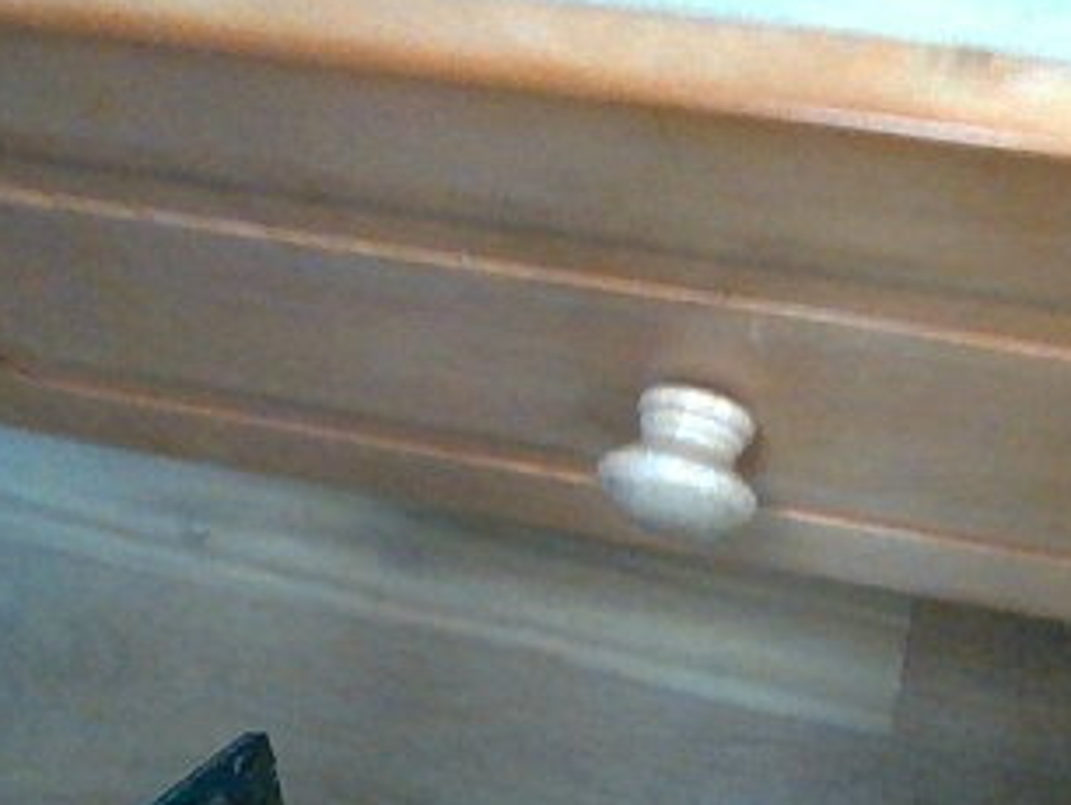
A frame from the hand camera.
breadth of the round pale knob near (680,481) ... 0.8 in
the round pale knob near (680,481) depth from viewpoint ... 8.4 in
